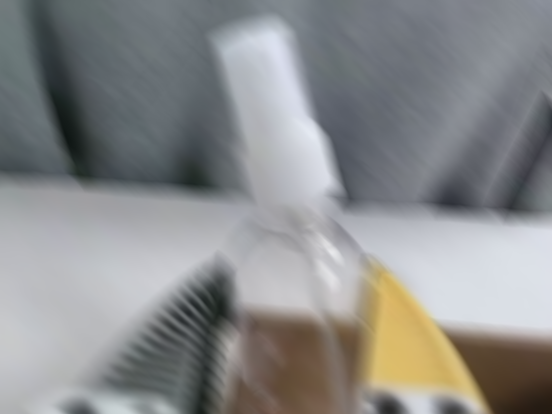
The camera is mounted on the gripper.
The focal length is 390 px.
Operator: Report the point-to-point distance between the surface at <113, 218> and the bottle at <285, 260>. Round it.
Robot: About 24 centimetres
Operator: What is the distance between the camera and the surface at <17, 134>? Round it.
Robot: About 31 centimetres
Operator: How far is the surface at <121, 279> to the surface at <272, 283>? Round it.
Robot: About 18 centimetres
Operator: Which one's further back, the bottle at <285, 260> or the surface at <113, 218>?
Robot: The surface at <113, 218>
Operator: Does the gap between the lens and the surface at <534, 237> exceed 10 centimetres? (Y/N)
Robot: Y
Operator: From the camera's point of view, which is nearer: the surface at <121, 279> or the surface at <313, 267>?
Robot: The surface at <313, 267>
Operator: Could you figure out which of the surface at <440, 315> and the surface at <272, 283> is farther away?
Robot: The surface at <440, 315>
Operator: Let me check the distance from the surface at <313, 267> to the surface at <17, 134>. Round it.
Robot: About 31 centimetres
